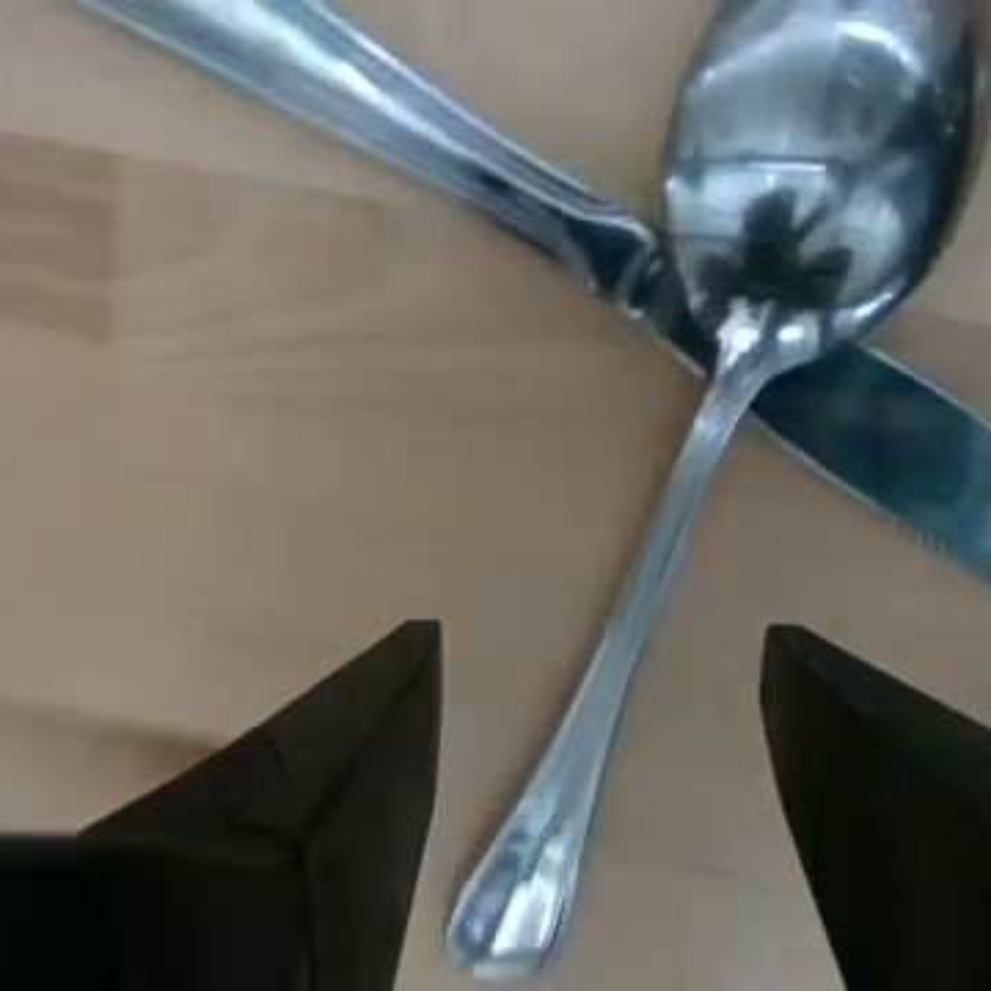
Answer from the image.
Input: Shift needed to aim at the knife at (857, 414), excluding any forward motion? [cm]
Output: 3.7 cm right, then 2.3 cm up
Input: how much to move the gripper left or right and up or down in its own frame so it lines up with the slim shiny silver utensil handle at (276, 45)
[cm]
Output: 4.4 cm left, then 7.1 cm up
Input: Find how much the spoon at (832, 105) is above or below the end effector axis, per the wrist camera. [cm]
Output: 6.3 cm up
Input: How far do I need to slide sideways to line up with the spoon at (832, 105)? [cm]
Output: 2.7 cm right
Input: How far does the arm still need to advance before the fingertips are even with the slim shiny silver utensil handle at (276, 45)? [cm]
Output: 3.7 cm
